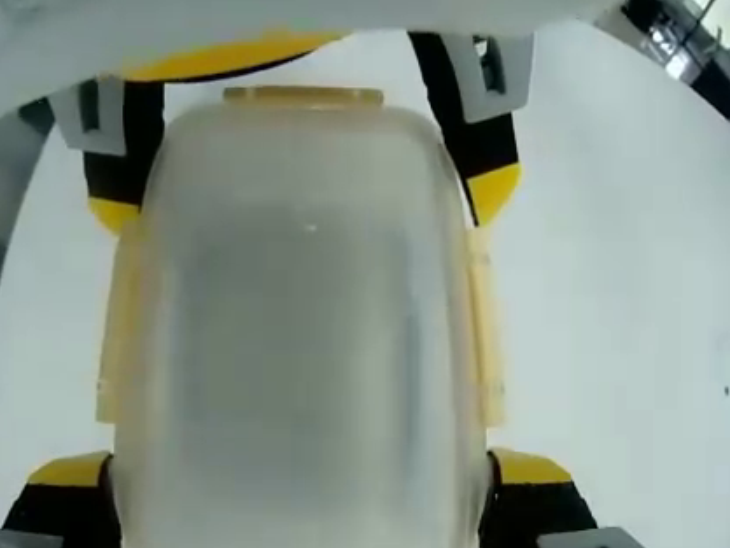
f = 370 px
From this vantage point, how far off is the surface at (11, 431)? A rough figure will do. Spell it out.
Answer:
twelve centimetres
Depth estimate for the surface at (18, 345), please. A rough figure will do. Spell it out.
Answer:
thirteen centimetres
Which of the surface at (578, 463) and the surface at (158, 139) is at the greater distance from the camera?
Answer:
the surface at (578, 463)
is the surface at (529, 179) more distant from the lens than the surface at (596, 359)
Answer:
yes
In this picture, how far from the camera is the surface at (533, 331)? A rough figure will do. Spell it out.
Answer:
nineteen centimetres
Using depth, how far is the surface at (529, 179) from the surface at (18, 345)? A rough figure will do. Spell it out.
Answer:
thirty-three centimetres
